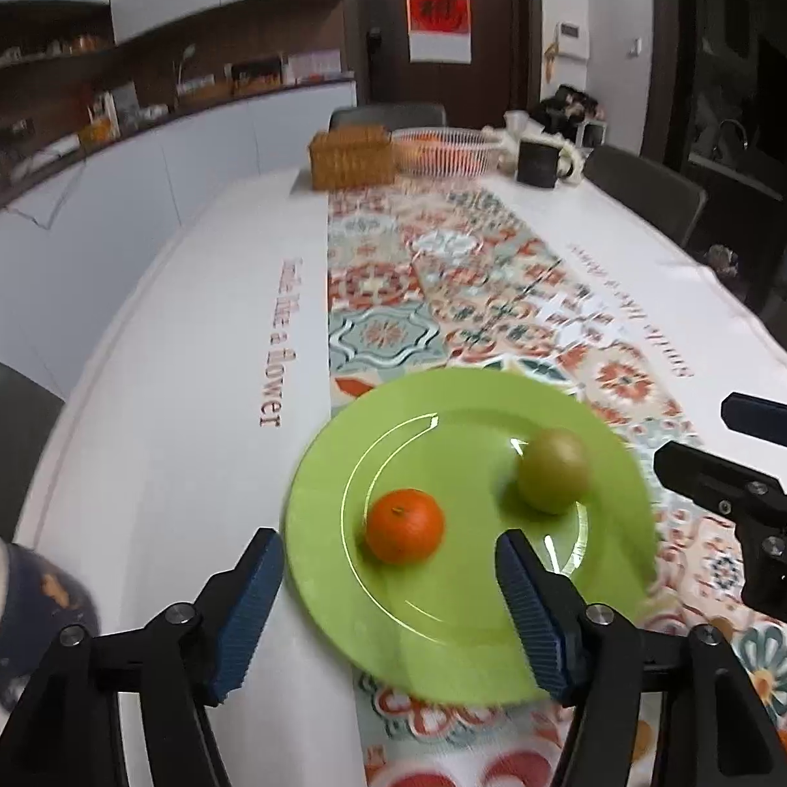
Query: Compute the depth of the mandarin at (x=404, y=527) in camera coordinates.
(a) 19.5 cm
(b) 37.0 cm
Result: (a)
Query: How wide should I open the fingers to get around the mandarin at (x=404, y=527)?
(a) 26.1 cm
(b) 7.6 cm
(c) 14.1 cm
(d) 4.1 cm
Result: (d)
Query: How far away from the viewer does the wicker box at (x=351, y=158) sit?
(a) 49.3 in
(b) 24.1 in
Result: (b)
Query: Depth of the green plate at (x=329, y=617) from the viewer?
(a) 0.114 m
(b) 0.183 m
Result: (b)
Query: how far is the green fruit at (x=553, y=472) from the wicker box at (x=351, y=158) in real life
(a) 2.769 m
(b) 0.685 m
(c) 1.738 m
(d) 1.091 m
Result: (b)
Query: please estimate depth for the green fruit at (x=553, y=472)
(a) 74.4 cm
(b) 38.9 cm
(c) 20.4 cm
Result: (c)
